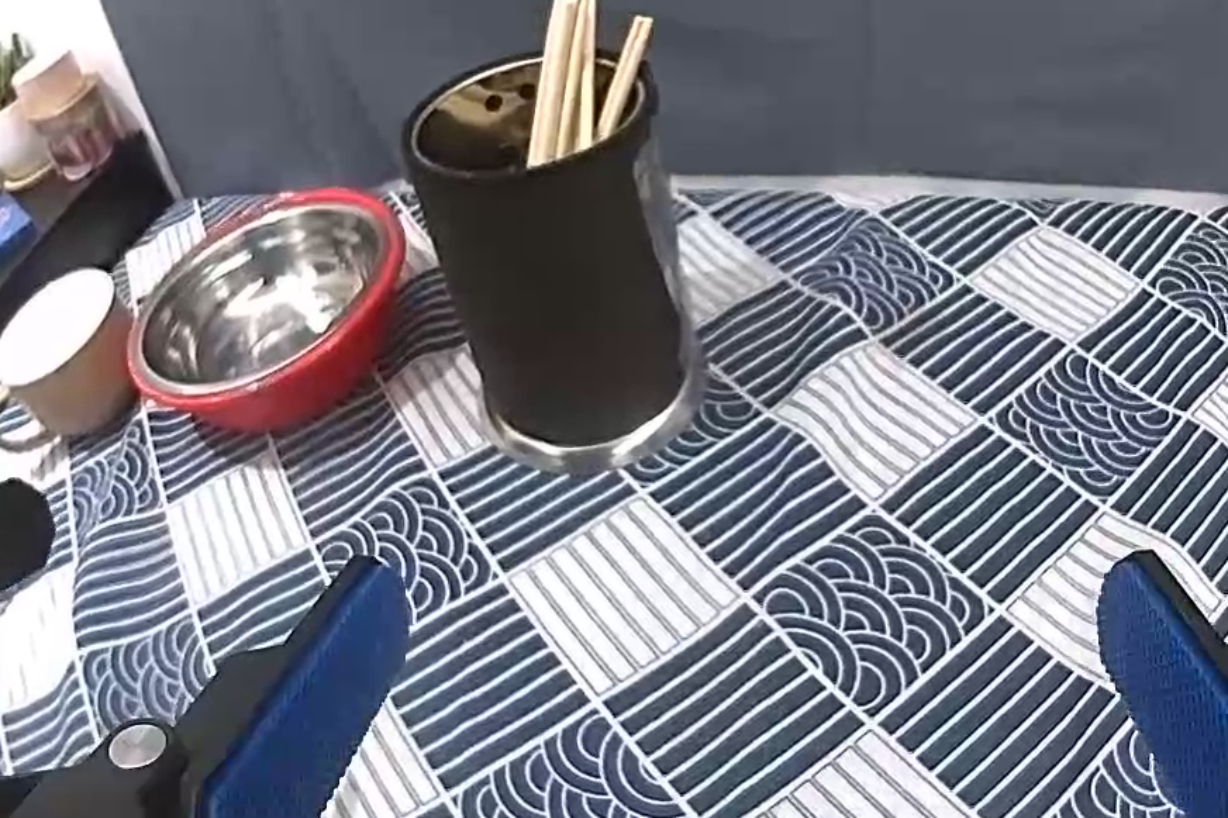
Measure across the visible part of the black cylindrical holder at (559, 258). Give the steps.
Actual size ≈ 19.5 cm
Opposite edges: (519, 60), (585, 471)
Size in pixels = √((585 − 519)² + (471 − 60)²) = 416 px
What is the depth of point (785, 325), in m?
0.469
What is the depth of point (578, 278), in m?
0.338
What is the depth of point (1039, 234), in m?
0.505
